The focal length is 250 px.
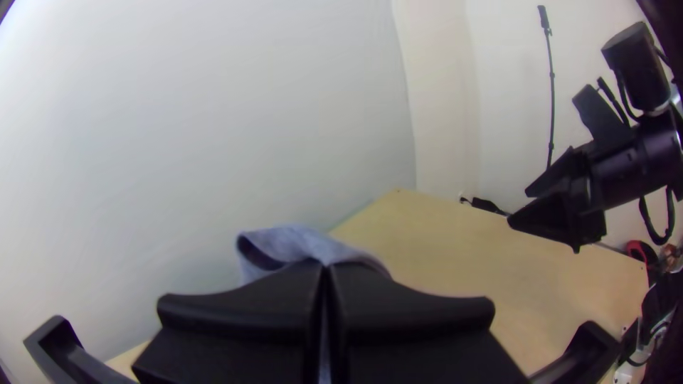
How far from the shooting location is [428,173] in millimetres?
1043

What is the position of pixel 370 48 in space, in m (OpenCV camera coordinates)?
(0.145, -0.471, 0.665)

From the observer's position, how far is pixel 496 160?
144.9 centimetres

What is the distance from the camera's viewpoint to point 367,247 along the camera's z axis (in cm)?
48.2

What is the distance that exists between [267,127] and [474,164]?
1.547 meters

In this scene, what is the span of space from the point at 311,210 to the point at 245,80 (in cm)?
37.4

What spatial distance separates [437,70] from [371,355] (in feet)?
3.967

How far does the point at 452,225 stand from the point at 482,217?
80 millimetres

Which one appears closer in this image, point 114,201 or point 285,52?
point 114,201

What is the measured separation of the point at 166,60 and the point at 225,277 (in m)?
0.502

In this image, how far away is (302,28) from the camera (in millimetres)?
513

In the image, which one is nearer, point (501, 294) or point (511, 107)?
point (501, 294)

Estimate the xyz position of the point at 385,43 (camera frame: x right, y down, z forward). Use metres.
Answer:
(0.211, -0.524, 0.704)

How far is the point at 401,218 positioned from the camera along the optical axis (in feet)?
1.787

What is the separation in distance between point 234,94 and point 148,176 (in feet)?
0.804

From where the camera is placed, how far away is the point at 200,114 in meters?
0.427

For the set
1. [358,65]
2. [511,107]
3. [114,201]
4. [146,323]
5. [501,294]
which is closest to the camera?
[501,294]

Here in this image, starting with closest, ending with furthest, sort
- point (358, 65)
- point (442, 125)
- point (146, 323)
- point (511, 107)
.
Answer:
point (146, 323)
point (358, 65)
point (442, 125)
point (511, 107)

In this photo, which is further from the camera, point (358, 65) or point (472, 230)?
point (358, 65)

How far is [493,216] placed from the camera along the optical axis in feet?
1.507

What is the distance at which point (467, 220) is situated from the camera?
476 mm

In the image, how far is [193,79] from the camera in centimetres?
39.7

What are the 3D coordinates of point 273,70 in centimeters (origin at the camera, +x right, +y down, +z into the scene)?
(-11.6, -29.0, 50.1)
